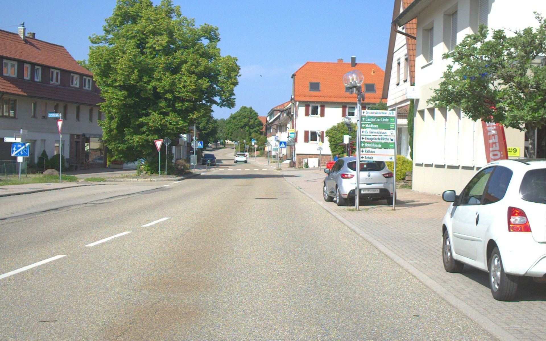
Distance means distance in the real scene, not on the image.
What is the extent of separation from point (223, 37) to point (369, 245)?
1999 inches

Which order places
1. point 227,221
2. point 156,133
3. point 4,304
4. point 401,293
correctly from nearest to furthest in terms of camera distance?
point 4,304, point 401,293, point 227,221, point 156,133

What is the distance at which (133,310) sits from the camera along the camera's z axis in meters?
9.82

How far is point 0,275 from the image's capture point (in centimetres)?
1262

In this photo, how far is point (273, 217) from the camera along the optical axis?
2442 cm

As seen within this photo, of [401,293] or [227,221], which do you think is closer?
[401,293]

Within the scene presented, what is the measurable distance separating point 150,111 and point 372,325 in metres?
54.2

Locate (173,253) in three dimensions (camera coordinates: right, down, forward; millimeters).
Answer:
(-1553, 1364, 15437)

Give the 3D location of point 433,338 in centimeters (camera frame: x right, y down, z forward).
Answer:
(140, 146, 840)

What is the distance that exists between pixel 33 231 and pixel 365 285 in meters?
10.4

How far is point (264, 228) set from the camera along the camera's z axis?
20.9 m

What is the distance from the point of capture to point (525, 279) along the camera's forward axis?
9669 millimetres

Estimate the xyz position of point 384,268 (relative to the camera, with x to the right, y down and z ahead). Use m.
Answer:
(1.55, 1.38, 13.30)

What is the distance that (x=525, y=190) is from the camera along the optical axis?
9884 millimetres

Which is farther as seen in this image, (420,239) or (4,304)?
(420,239)

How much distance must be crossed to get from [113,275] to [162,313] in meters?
3.18

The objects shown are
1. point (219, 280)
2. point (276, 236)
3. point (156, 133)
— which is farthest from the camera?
point (156, 133)

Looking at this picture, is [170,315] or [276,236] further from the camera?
[276,236]

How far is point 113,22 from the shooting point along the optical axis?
6613 centimetres

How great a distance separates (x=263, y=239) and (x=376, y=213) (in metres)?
7.90

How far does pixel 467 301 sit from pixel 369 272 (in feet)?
9.19

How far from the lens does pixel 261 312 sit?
377 inches

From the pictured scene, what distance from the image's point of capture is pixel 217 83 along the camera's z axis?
210ft
